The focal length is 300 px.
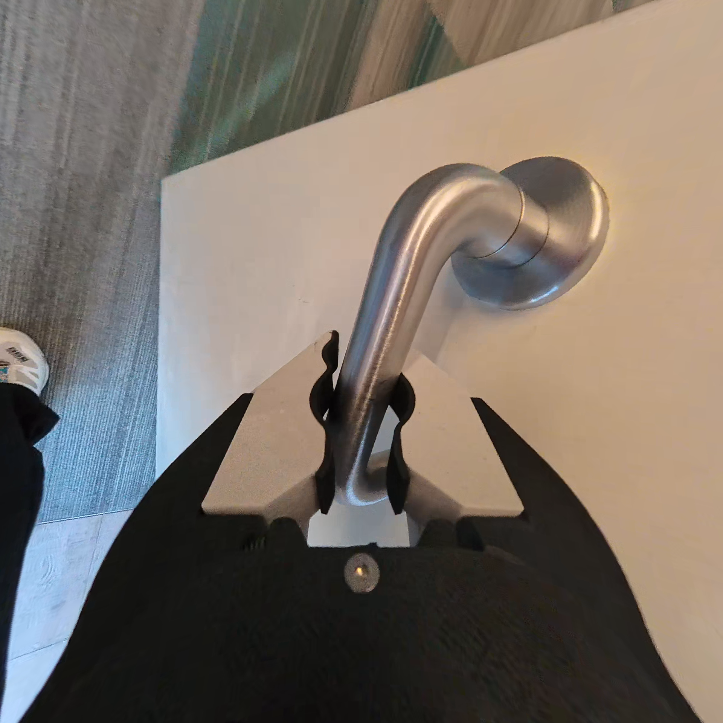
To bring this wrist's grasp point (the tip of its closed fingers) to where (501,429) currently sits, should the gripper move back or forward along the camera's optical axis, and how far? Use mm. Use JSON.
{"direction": "back", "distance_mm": 71}

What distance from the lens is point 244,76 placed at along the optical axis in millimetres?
756

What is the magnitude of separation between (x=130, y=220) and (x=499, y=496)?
947 mm

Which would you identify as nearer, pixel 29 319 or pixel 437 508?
pixel 437 508

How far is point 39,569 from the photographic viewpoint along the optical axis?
0.84 m

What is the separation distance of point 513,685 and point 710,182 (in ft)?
0.58

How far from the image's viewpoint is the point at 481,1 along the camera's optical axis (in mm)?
1089

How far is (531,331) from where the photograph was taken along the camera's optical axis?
0.492 ft

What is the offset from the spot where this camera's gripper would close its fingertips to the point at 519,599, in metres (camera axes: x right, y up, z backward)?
(0.024, -0.051, 0.106)

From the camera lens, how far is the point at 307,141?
0.24 meters

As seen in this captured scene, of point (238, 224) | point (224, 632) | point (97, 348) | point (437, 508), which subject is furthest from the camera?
point (97, 348)

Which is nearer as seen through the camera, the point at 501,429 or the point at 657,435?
the point at 501,429

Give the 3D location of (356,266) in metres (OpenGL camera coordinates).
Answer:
(-0.004, 0.067, -0.212)

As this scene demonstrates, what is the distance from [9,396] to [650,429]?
3.222 feet

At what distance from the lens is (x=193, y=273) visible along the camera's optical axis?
13.56 inches

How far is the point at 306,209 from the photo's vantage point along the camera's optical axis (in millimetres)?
241

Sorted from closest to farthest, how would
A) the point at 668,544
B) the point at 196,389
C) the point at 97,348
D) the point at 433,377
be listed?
the point at 433,377
the point at 668,544
the point at 196,389
the point at 97,348

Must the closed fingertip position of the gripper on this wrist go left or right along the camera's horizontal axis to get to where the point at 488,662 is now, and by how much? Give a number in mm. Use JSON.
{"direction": "right", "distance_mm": 17}

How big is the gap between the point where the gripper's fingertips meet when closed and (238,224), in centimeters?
21.9

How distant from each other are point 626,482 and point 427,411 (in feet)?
0.36

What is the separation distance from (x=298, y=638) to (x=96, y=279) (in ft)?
3.11

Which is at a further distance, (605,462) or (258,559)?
(605,462)

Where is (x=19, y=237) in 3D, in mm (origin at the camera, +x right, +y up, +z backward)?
(-705, 256, -625)

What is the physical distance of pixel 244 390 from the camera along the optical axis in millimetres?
290

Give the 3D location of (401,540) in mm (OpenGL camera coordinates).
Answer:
(25, -113, -191)

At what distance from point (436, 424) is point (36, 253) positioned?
0.94m

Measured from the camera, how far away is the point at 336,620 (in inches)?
1.75
